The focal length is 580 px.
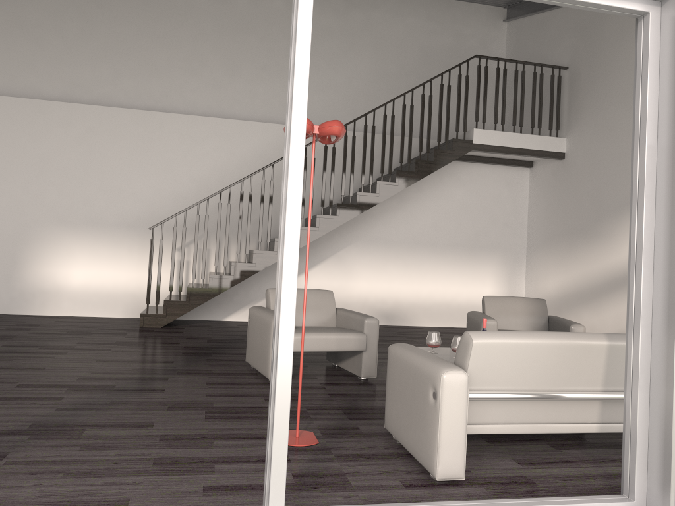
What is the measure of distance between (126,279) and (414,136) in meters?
5.41

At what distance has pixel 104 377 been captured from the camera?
4.54 metres

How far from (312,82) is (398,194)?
2.54 meters

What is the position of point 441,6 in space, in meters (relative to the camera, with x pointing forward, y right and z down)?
(10.61, 1.90, -4.06)

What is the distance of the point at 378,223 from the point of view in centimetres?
917

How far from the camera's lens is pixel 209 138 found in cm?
866

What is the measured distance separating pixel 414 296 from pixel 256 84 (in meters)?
4.40

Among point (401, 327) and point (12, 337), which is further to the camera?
point (401, 327)

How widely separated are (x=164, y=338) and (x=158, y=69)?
194 inches

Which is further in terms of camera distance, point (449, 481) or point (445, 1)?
point (445, 1)

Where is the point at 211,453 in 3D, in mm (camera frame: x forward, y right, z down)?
(2965, -641, 1133)

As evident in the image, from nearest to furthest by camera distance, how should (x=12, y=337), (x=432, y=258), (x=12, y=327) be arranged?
(x=12, y=337) → (x=12, y=327) → (x=432, y=258)

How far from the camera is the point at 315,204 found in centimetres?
897

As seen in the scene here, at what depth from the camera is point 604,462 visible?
315cm

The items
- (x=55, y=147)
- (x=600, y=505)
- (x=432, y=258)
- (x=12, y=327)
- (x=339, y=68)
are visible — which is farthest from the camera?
(x=339, y=68)

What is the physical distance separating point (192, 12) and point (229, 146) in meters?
2.65

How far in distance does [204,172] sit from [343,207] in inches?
86.9

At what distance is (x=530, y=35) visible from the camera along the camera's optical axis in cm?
1000

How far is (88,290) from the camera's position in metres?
8.24

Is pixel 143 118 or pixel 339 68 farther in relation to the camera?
pixel 339 68

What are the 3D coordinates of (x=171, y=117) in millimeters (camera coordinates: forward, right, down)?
(8549, -2426, -1652)

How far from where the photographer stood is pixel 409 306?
924 centimetres

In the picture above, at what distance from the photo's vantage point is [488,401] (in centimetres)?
285
